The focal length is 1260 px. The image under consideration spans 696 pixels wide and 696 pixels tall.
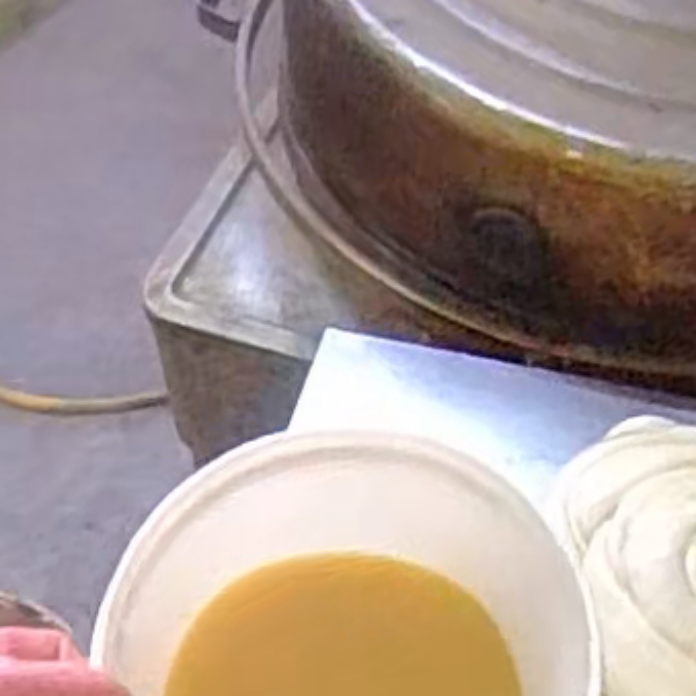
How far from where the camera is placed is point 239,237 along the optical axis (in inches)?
39.79

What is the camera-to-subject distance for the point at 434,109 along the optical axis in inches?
30.53

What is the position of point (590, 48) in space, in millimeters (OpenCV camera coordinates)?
(151, -187, 777)

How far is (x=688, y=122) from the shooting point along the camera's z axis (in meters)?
0.74

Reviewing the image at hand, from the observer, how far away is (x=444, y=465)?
0.54m

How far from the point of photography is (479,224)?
800mm

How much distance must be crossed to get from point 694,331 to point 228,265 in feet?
1.27

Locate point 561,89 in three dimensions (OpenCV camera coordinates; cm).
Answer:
(13.0, -15.8, 76.0)

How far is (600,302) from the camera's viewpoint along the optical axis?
30.47 inches

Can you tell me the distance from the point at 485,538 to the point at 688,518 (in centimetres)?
12.0

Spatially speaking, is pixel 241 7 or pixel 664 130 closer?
pixel 664 130

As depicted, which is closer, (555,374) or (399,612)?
(399,612)

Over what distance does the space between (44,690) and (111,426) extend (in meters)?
1.38

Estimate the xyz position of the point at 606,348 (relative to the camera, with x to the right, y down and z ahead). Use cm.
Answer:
(16.5, 0.0, 79.3)

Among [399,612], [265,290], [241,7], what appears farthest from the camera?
[241,7]

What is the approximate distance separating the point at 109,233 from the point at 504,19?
1.43 m

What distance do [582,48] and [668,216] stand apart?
5.26 inches

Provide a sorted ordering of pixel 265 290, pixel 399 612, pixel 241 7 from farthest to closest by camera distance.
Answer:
pixel 241 7
pixel 265 290
pixel 399 612

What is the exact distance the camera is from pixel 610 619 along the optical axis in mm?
629

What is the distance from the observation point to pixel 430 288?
33.63 inches

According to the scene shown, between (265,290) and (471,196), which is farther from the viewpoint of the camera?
(265,290)

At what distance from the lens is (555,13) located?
2.628 ft

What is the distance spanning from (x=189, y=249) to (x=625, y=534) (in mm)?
476
